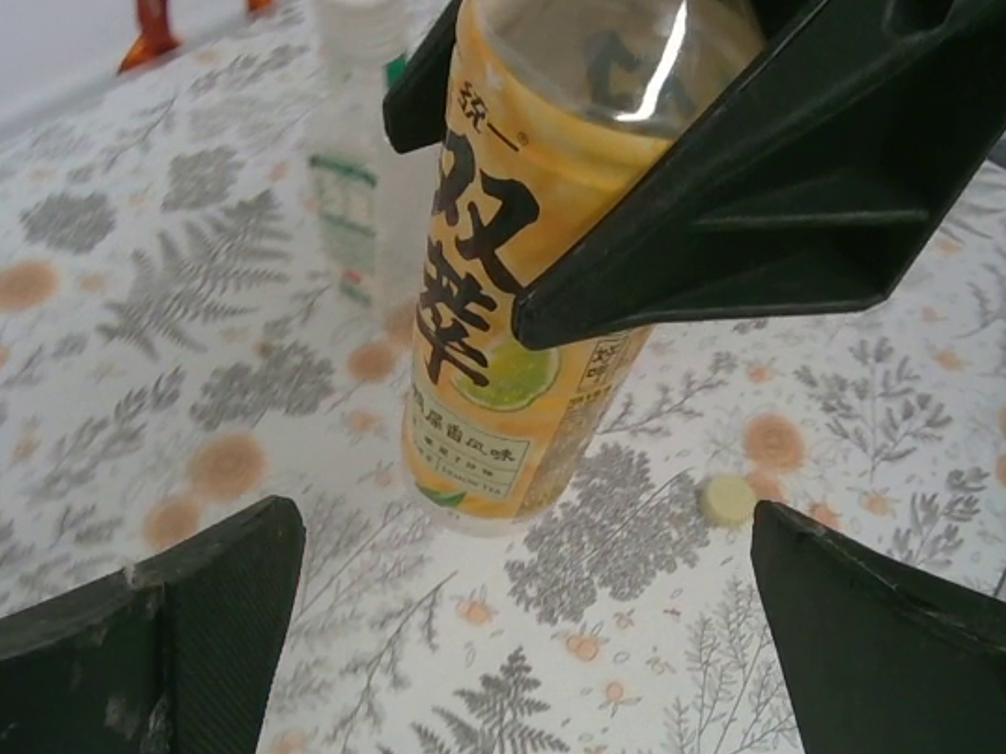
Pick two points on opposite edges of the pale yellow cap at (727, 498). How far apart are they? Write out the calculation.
Real span ≈ 3.1 cm
Opposite edges: (727, 474), (727, 527)
Span in pixels = 527 - 474 = 53 px
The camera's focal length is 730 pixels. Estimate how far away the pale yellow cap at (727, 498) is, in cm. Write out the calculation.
Depth = focal length · real span / span in pixels = 730 · 3.1 / 53 = 42.7 cm
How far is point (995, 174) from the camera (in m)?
0.62
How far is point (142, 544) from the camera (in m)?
0.38
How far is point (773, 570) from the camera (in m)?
0.13
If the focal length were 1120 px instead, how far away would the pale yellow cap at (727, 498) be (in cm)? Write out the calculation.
Depth = focal length · real span / span in pixels = 1120 · 3.1 / 53 = 65.5 cm
